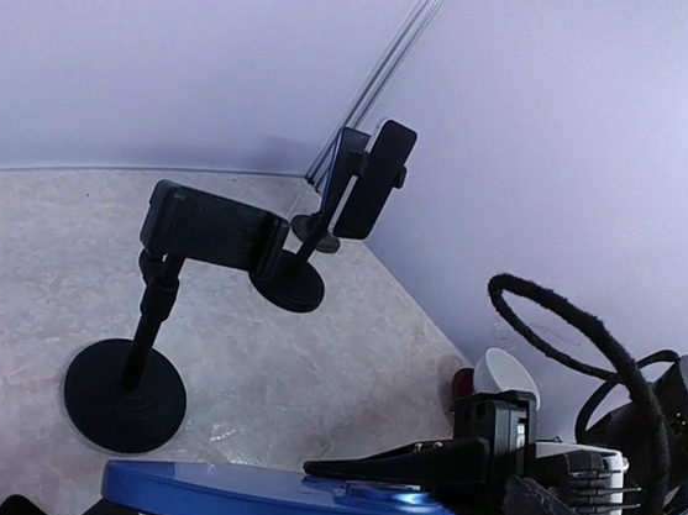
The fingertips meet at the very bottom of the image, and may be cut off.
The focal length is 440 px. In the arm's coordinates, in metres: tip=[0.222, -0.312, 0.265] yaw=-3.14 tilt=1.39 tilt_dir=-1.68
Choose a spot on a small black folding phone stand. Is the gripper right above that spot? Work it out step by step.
Small black folding phone stand: pixel (125, 398)
Spot straight below the gripper: (322, 512)
Error right in the picture ≈ -0.054 m
Error up in the picture ≈ 0.171 m
Picture right, in the arm's axes = (cos(yaw), sin(yaw)) = (cos(-3.14), sin(-3.14)) = (-1.000, -0.002)
Picture up, in the arm's axes = (-sin(yaw), cos(yaw)) = (0.002, -1.000)
Move = error right × picture right + error up × picture up = -0.054 × (-1.000, -0.002) + 0.171 × (0.002, -1.000) = (0.054, -0.171) m
Target = tip + move = (0.222, -0.312) + (0.054, -0.171) = (0.276, -0.483) m
Distance to move = √(0.054² + (-0.171)²) = 0.179 m
Lined up (within 0.02 m)? 0.179 ≥ 0.02, so no
